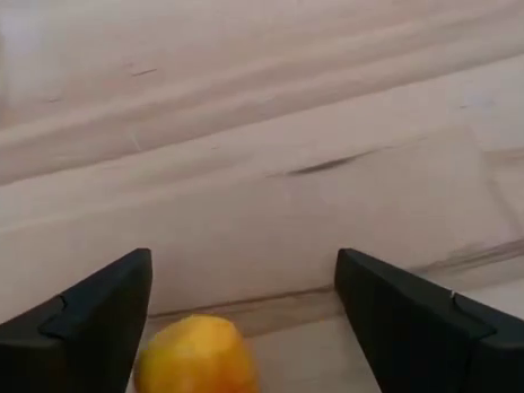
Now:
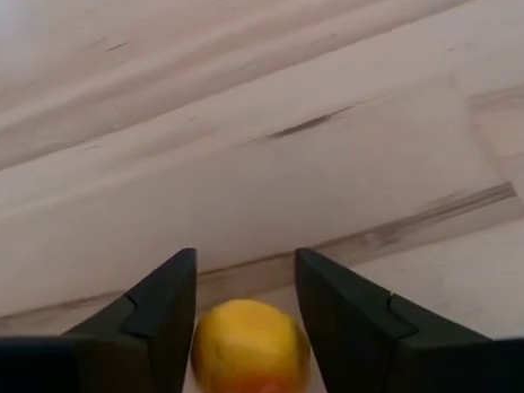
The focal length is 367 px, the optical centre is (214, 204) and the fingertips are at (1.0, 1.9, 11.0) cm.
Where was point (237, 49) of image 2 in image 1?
[262, 86]
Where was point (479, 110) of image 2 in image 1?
[495, 166]
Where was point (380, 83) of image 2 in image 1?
[398, 131]
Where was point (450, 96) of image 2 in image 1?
[467, 150]
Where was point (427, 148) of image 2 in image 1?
[444, 199]
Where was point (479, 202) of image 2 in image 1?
[495, 257]
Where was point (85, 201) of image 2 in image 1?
[95, 220]
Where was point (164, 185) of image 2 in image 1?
[177, 212]
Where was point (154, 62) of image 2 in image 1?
[179, 91]
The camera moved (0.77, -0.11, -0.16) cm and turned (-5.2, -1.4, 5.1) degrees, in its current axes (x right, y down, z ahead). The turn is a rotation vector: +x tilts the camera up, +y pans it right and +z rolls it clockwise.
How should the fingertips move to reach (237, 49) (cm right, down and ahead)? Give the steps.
Match in image 1: (262, 86)
Lens distortion: small
Without the rotation = (262, 86) rotated by (5.2, 1.4, -5.1) degrees = (260, 43)
Shift in x = 260 − 237 = 23 px
Pixels from centre = 260 − 214 = 46 px
Depth = (focal length × move right − pixels from centre × move ahead) ÷ shift = (367 × 0.77 − 46 × (-0.16)) ÷ 23 = (282.59 − (-7.36)) ÷ 23 = 289.95 ÷ 23 = 12.6 cm
Right of the camera = (x − centre x) × depth ÷ focal length = (237 − 214) × 12.6 ÷ 367 = 0.8 cm
Down from the camera = (y − centre y) × depth ÷ focal length = (49 − 204) × 12.6 ÷ 367 = -5.3 cm
Offset = (right, down, depth) − fingertips = (0.8, -5.3, 12.6) − (1.0, 1.9, 11.0) = (-0.2, -7.2, 1.6) cm
Would closing now pinch that exact spot? no
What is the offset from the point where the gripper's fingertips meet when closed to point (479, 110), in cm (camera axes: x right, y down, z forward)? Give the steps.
Match in image 1: (495, 166)
Lens distortion: small
Without the rotation = (495, 166) rotated by (5.2, 1.4, -5.1) degrees = (508, 105)
Shift in x = 508 − 479 = 29 px
Pixels from centre = 508 − 214 = 294 px
Depth = (focal length × move right − pixels from centre × move ahead) ÷ shift = (367 × 0.77 − 294 × (-0.16)) ÷ 29 = (282.59 − (-47.04)) ÷ 29 = 329.63 ÷ 29 = 11.4 cm
Right of the camera ≈ 8.4 cm
Down from the camera ≈ -3.0 cm
Offset = (right, down, depth) − fingertips = (8.4, -3.0, 11.4) − (1.0, 1.9, 11.0) = (7.4, -4.9, 0.4) cm
Would closing now pinch that exact spot? no
